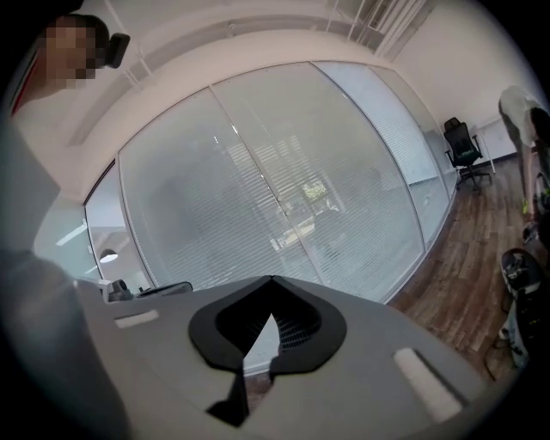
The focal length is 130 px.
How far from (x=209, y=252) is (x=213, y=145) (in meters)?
0.592

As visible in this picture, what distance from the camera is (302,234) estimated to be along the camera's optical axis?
2.140 ft

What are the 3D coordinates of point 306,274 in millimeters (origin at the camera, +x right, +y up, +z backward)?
(165, -304, -646)

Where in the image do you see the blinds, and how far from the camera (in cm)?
(259, 198), 64.6 cm

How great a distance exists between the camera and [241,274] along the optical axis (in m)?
0.627

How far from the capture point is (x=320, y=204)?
662 mm

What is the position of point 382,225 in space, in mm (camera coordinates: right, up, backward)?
(681, -52, -682)

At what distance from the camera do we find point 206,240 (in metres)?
0.625

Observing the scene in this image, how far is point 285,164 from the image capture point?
2.163 feet

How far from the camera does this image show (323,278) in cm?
65.0

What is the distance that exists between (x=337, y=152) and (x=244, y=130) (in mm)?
558

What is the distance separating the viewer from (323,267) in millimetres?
652

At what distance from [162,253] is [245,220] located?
54.5 cm

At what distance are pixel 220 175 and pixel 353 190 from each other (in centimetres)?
74.8

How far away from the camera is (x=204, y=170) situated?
0.637 meters
